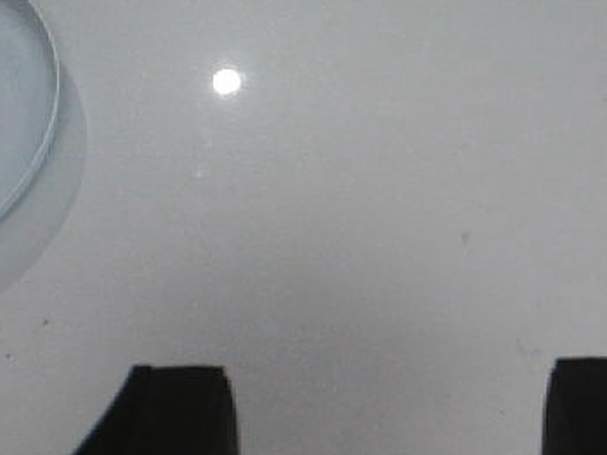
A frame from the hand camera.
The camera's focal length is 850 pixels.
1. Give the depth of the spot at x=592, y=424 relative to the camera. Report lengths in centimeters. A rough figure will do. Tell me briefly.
The spot at x=592, y=424 lies at roughly 10cm from the camera.
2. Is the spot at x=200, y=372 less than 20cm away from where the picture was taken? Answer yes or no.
Yes.
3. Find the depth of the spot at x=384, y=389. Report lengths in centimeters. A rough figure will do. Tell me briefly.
The camera is separated from the spot at x=384, y=389 by 38cm.
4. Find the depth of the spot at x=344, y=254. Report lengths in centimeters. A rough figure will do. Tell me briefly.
The depth of the spot at x=344, y=254 is 41cm.
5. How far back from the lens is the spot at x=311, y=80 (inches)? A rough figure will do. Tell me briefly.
Seen from the camera, the spot at x=311, y=80 lies at a depth of 17in.
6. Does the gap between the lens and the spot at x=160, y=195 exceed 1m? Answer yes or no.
No.
